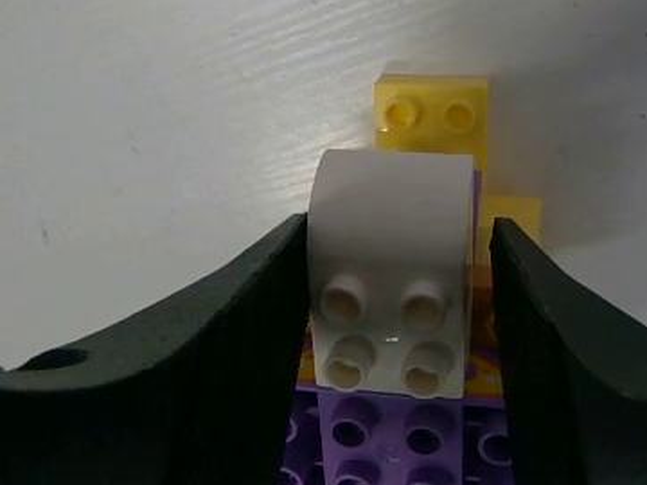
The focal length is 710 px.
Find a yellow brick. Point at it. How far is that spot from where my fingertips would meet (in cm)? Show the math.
Where the fingertips would meet: pixel (399, 228), depth ≈ 14.9 cm
Yellow brick: pixel (423, 114), depth ≈ 18.9 cm
Ahead = object depth - fingertip depth = 18.9 - 14.9 = 4.0 cm
Right of the fingertips ≈ 0.5 cm
Down from the fingertips ≈ -2.6 cm
Total distance = sqrt(ahead^2 + right^2 + down^2) = sqrt(4.0^2 + 0.5^2 + (-2.6)^2) = 4.8 cm
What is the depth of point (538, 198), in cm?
20.8
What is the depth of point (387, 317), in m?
0.14
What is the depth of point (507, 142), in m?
0.20
